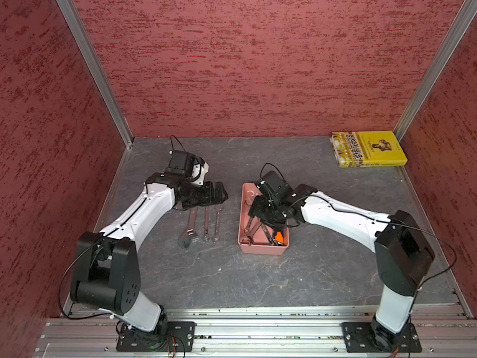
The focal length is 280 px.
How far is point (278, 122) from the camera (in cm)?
120.0
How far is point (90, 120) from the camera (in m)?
0.980
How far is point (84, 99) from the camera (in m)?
0.948
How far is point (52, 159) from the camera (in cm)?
79.1
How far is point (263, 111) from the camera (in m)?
1.152
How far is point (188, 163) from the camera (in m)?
0.733
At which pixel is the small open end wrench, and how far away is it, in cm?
(217, 238), 94.0 cm
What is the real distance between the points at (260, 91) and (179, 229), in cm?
59.3
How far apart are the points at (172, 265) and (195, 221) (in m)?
0.164
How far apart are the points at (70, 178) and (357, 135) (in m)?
1.102
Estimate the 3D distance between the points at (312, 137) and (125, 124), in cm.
81.7
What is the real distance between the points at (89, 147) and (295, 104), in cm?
78.6
